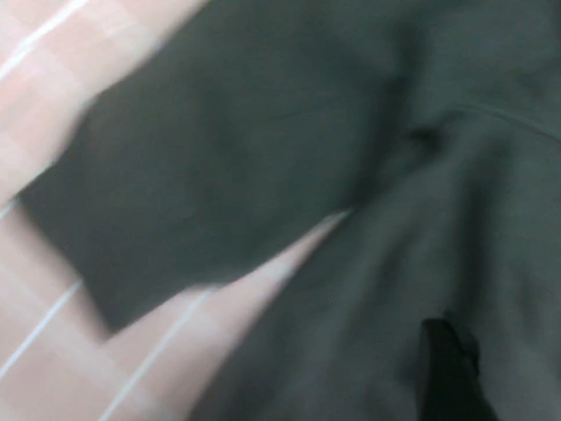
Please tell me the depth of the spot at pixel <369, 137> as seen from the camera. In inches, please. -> around 10.7 inches
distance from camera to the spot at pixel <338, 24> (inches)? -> around 11.0 inches
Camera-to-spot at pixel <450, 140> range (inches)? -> around 10.7 inches
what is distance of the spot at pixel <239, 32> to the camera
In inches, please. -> around 10.8 inches
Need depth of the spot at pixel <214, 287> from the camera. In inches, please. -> around 10.0 inches
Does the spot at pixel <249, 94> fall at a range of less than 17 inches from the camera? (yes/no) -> yes
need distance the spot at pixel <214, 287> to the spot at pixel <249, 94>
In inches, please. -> around 3.8 inches
